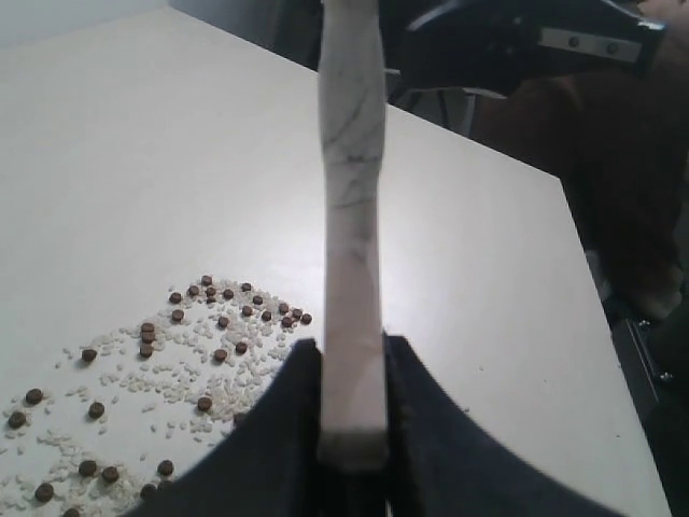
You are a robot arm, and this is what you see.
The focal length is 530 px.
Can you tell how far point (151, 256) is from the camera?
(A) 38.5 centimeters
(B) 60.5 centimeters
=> A
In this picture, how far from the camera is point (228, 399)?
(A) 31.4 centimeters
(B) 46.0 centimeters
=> A
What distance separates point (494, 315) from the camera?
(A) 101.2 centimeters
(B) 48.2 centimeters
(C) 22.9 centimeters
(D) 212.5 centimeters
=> B
